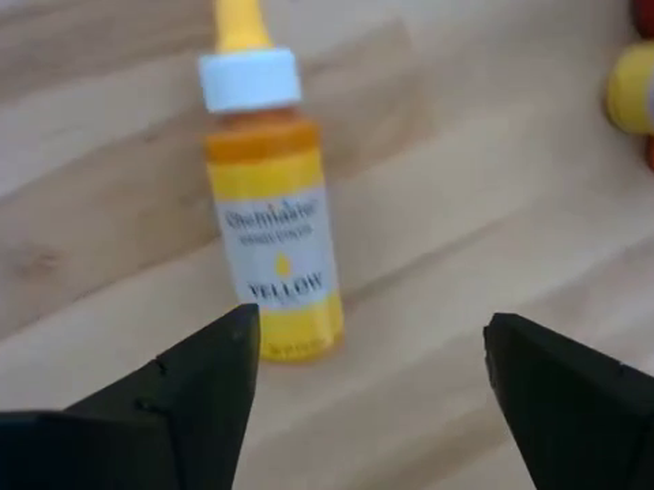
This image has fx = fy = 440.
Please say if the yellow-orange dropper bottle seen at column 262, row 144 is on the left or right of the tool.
Left, as far as I can tell.
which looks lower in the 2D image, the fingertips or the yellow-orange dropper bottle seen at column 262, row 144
The fingertips are lower in the 2D image.
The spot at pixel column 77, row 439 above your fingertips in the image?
No.
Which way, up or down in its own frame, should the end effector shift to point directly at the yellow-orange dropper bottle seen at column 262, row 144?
The gripper should go up.
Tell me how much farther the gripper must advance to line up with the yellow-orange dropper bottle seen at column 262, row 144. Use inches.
0.9 inches.
